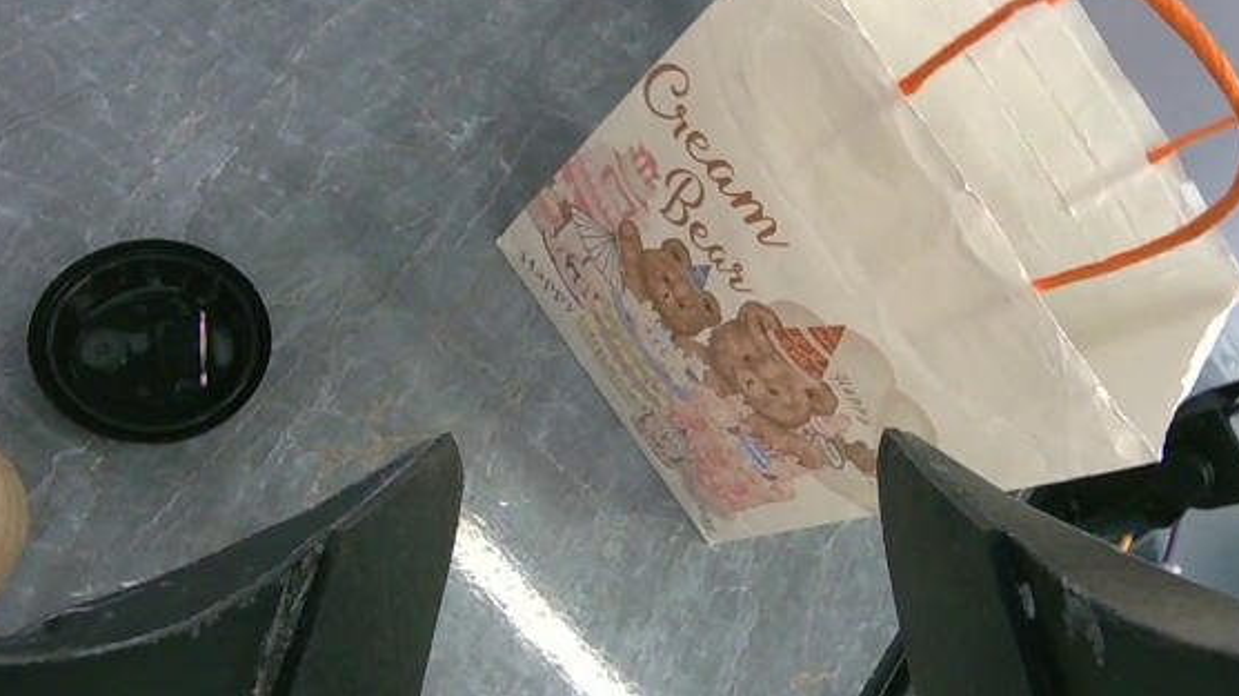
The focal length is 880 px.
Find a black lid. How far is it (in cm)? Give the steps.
Position in the image: (152, 332)
Edge pixels: (149, 241), (149, 441)
Apparent span = 441 − 241 = 200 px
Physical span ≈ 8.8 cm
Depth = focal length × physical span ÷ apparent span = 880 × 8.8 ÷ 200 = 38.7 cm
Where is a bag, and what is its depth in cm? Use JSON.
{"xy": [813, 243], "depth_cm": 31.5}
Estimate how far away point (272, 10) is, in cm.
45.5
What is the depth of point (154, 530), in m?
0.369
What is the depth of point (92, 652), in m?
0.061
